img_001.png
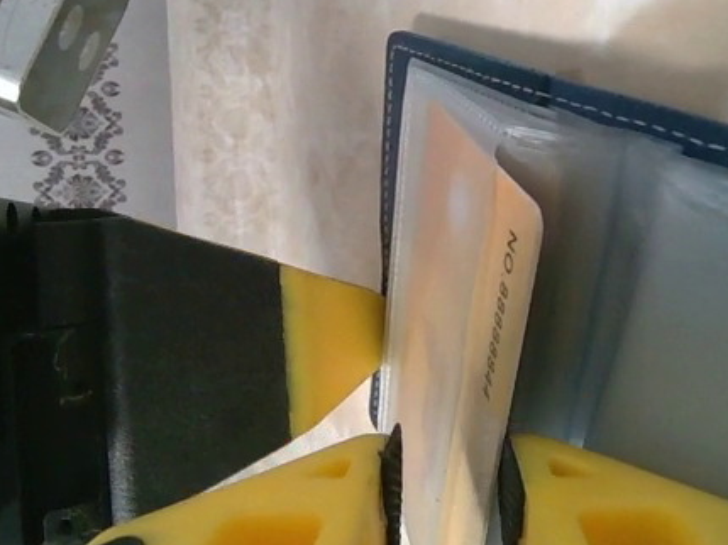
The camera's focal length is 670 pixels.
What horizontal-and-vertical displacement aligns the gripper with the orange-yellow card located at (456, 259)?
1 mm right, 21 mm up
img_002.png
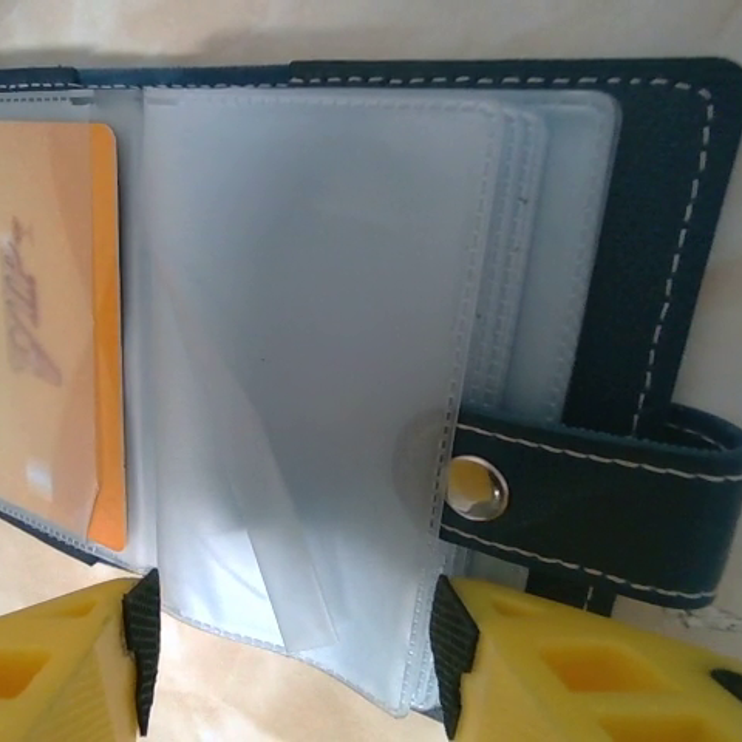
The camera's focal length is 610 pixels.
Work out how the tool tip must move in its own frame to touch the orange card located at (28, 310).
54 mm left, 31 mm up, 50 mm forward
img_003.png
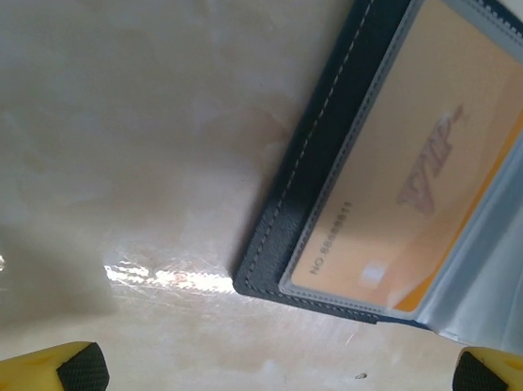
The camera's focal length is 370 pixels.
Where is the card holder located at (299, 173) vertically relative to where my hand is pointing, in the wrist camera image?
39 mm up
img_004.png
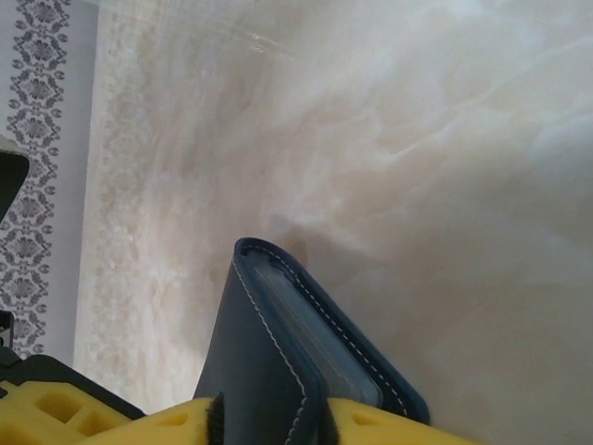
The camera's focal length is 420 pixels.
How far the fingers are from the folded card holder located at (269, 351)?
17 mm
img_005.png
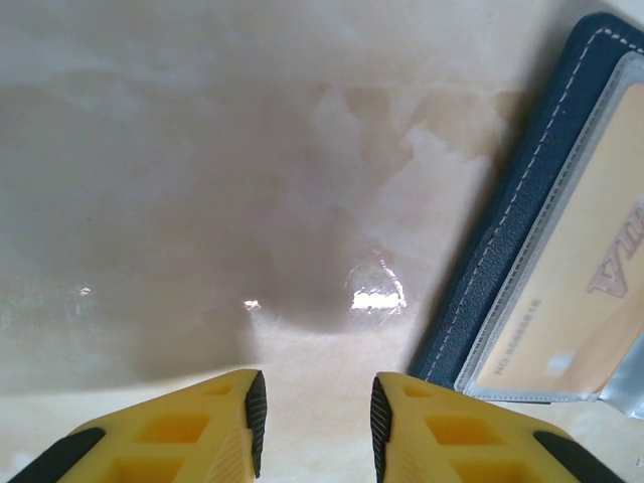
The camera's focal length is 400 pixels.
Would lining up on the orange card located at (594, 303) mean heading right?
yes
